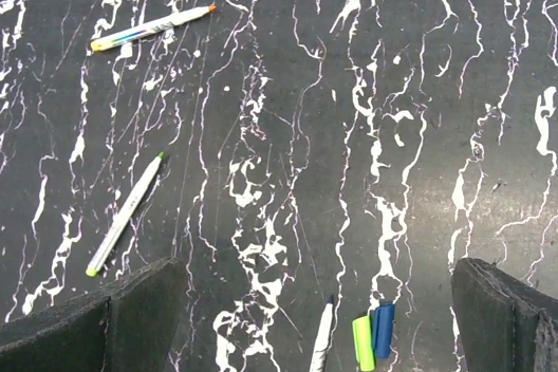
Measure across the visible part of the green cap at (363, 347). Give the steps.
True span ~ 4.3 cm
Edge pixels: (360, 316), (367, 371)
Span in the image = sqrt((367 - 360)**2 + (371 - 316)**2) = 55 px
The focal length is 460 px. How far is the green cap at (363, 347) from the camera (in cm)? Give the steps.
Depth = focal length * true span / span in the image = 460 * 4.3 / 55 = 36.0 cm
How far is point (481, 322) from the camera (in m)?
0.122
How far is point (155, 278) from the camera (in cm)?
12.1
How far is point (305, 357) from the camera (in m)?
0.375
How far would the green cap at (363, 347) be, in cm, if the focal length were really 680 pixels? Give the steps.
Depth = focal length * true span / span in the image = 680 * 4.3 / 55 = 53.2 cm
